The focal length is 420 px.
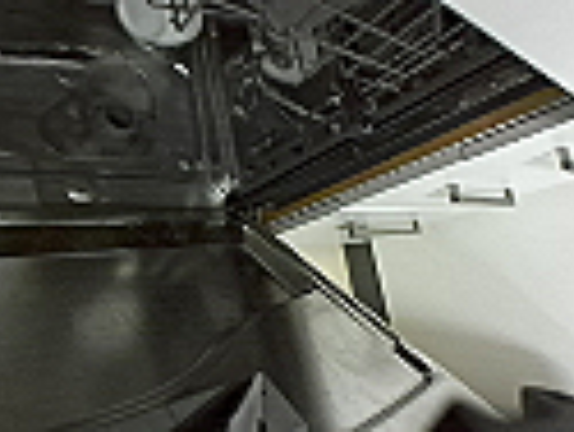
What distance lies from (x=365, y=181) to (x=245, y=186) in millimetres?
289

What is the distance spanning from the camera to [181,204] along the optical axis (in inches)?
33.55

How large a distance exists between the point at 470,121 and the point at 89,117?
0.679 m

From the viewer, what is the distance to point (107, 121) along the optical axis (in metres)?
0.831

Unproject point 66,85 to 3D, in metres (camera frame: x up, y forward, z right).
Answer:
(0.244, 0.812, -0.408)

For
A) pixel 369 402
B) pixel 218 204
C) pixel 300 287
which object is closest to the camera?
pixel 369 402

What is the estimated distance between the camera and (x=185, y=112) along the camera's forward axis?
2.935 feet

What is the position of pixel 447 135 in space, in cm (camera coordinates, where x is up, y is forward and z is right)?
(10.5, 52.8, 21.0)

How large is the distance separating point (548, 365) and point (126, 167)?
101.1 cm

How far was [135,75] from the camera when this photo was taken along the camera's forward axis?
0.874 metres

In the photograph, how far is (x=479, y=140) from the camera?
0.515 metres

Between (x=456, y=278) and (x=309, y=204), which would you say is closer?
(x=309, y=204)

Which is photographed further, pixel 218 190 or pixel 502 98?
pixel 218 190

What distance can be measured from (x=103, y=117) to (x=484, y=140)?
0.684 meters

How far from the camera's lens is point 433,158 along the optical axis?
559mm

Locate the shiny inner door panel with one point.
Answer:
(107, 333)

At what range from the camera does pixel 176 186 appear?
86.5 cm

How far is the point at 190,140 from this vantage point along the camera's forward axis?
2.951 feet
